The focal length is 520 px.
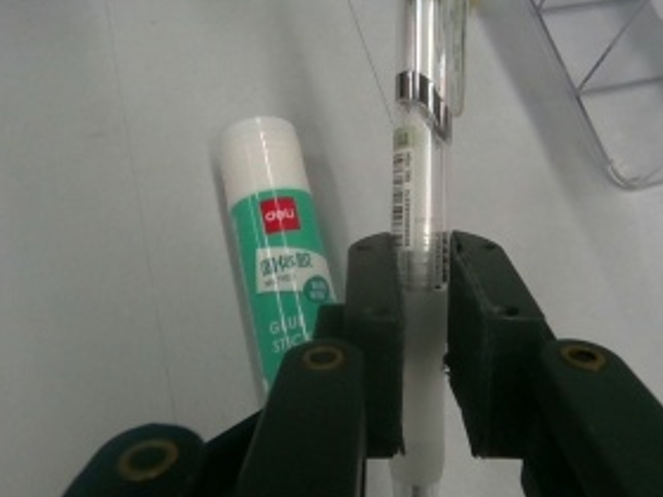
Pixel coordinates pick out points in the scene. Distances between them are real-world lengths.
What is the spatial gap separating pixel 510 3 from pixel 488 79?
4.1 cm

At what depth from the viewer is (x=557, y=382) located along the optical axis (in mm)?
62

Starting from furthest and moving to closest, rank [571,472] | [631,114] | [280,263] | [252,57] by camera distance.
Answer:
[252,57], [631,114], [280,263], [571,472]

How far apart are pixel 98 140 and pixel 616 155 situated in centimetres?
18.4

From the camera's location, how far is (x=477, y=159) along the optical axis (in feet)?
0.602

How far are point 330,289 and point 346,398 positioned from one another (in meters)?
0.087

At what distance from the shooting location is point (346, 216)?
0.176 meters

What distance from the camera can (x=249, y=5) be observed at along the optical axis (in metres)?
0.204

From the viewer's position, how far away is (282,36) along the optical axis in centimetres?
20.0

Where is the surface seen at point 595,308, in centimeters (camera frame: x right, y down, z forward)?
(8.9, 2.0, 16.6)

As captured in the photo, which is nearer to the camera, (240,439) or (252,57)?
(240,439)

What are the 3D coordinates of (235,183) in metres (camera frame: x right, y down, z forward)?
(-0.028, -0.019, 0.155)

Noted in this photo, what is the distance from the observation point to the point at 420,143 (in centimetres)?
8.4

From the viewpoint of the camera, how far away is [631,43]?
15.7cm

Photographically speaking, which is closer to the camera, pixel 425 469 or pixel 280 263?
pixel 425 469

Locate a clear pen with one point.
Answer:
(422, 143)

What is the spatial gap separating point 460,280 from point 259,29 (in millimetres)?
155

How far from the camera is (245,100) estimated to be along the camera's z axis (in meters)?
0.190
